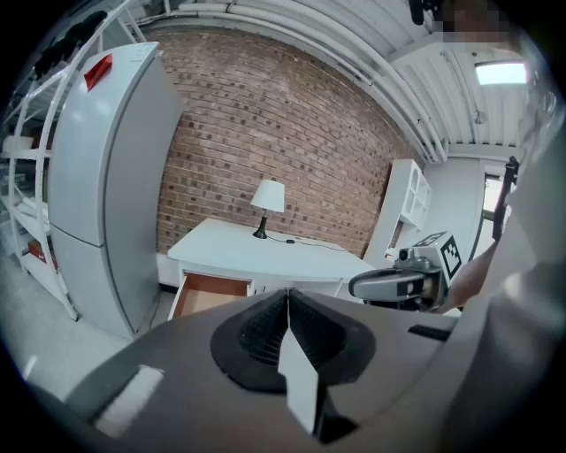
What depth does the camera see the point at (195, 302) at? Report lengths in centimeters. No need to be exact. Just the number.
49
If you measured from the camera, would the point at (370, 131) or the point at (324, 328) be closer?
point at (324, 328)
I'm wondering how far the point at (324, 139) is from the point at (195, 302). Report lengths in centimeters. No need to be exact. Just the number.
147
